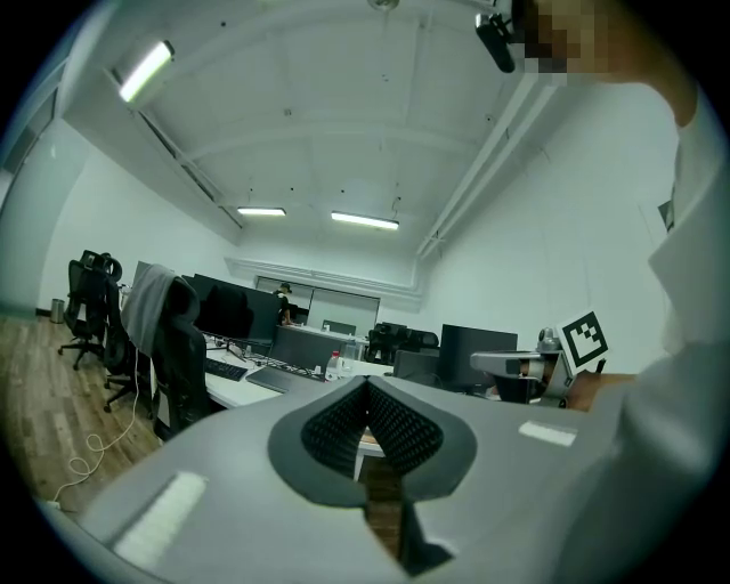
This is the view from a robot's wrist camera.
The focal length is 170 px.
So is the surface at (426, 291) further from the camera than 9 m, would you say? no
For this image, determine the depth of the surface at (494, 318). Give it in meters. 1.6 m
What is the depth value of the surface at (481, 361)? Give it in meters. 0.2 m
